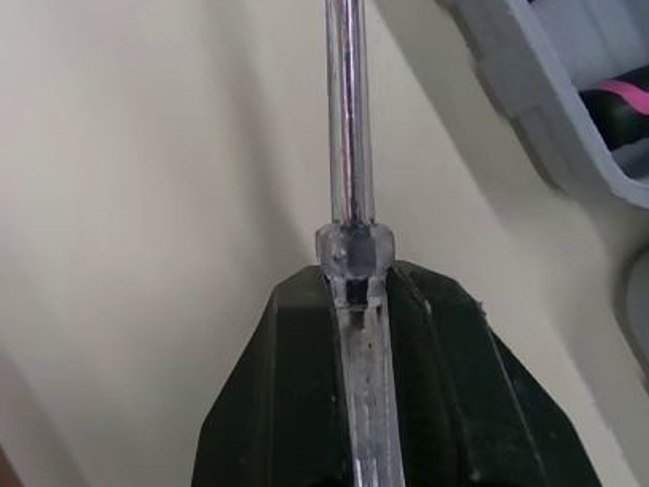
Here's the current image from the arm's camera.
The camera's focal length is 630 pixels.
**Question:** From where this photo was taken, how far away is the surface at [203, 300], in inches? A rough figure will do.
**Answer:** 4 in.

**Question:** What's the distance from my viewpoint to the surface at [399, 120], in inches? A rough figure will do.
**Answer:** 5 in.

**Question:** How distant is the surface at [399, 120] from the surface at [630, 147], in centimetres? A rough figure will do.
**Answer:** 4 cm.

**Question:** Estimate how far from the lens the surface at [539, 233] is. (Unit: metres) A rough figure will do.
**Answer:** 0.12 m.

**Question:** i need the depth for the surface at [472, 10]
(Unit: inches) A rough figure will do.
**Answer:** 4 in.

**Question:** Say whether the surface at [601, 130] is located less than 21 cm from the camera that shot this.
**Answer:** Yes.

